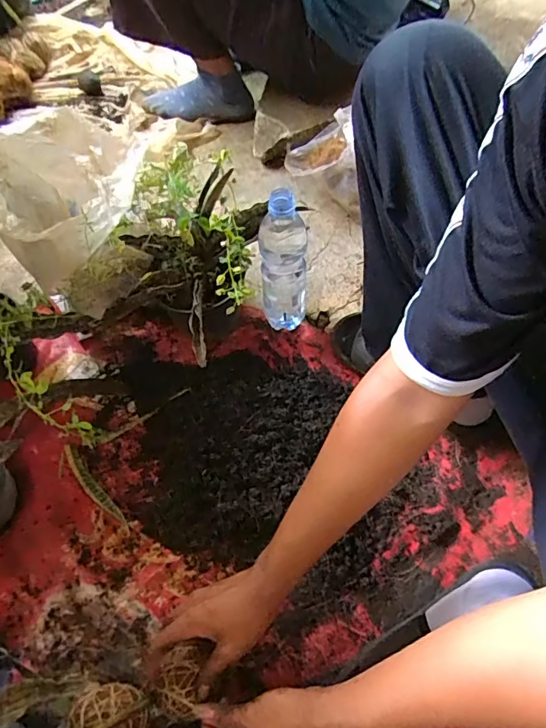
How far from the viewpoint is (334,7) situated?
0.806 m

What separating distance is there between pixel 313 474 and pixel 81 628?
0.357 metres

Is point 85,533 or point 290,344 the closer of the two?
point 85,533

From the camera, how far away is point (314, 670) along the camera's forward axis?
0.527 m

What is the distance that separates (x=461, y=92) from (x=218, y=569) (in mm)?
559

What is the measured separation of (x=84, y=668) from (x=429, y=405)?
0.480 metres

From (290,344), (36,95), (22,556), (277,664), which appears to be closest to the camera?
(277,664)

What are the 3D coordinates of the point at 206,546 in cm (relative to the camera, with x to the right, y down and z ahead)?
(-8.3, 22.8, 59.7)

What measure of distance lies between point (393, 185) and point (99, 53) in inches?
45.81

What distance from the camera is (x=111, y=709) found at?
1.512 feet

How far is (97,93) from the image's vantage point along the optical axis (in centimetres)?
112.5

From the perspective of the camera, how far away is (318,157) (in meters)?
0.825

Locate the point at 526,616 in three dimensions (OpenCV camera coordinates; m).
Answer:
(0.168, 0.167, 0.317)

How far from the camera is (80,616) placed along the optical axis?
0.563 m

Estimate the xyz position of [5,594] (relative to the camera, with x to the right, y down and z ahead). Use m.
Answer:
(-0.322, 0.277, 0.578)

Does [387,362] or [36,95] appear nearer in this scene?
[387,362]

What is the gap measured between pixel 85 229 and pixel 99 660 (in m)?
0.483

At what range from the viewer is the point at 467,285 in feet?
1.010

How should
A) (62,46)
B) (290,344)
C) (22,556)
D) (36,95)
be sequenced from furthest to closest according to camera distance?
(62,46) → (36,95) → (290,344) → (22,556)

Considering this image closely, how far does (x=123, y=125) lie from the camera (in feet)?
3.587

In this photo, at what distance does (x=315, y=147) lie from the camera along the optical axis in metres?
0.845

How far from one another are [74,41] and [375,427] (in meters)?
1.421

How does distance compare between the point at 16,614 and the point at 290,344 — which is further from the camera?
the point at 290,344
